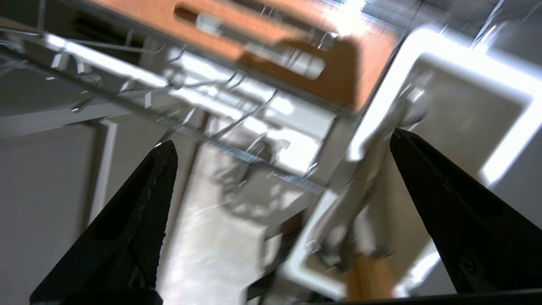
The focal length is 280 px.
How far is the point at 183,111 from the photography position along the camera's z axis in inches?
22.88

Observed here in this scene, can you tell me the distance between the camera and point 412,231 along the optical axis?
171 mm

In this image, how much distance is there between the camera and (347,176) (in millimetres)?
157

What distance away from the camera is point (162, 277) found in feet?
3.230

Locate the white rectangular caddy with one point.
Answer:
(465,84)

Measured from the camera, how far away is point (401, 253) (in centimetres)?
17.5

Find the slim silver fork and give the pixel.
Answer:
(360, 190)
